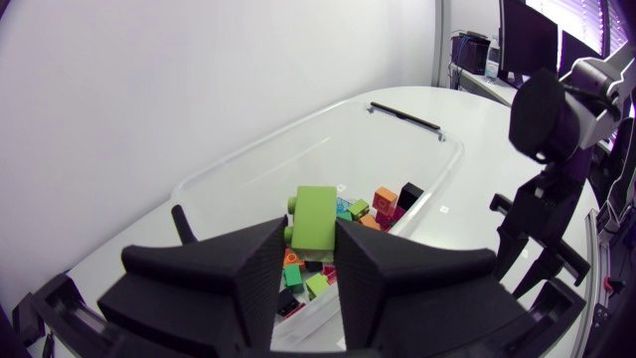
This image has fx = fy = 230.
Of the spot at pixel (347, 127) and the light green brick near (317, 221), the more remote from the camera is the spot at pixel (347, 127).
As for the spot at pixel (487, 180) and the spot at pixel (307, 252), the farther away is the spot at pixel (487, 180).
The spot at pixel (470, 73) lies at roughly 1012 mm from the camera.
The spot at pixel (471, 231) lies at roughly 303 mm from the camera.
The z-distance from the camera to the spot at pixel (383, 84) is 931 mm.
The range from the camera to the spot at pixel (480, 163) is 430 mm.
